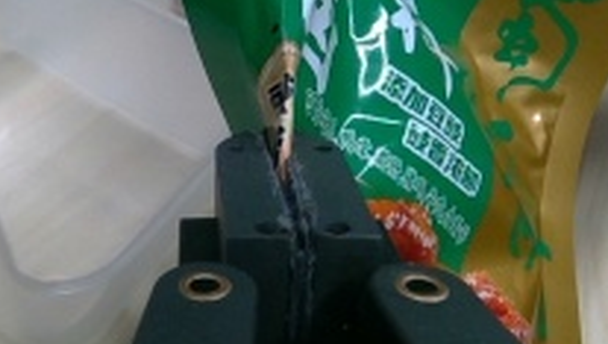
How much distance separates the camera from point (442, 92) (cm)? Just the number. 14.6
What is the distance between the camera and point (415, 77) (cm)? Just the number. 14.0
Along the viewing direction, how far away is point (210, 145) (cm)? Just the number. 26.5
Say how far point (136, 313) is from point (415, 77). (in cm) Just the number. 12.8
Relative to the camera, is point (136, 313) nearer than point (562, 210)? nope
nearer the camera? point (154, 51) or point (442, 48) point (442, 48)
